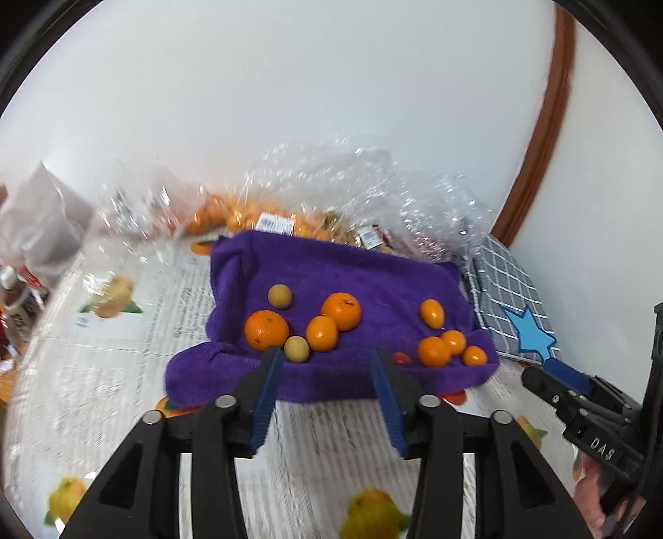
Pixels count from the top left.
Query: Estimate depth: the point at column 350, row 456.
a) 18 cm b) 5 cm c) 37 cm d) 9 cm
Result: a)
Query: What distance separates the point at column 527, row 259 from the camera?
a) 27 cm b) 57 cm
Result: b)
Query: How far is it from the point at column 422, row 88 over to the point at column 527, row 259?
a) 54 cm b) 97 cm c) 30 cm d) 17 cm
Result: a)
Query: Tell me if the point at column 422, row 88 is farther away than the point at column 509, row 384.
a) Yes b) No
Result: a)
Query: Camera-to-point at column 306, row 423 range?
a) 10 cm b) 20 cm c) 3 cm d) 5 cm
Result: b)
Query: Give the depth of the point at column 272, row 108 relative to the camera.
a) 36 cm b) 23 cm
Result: a)
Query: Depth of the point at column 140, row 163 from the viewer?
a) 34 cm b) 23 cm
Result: a)
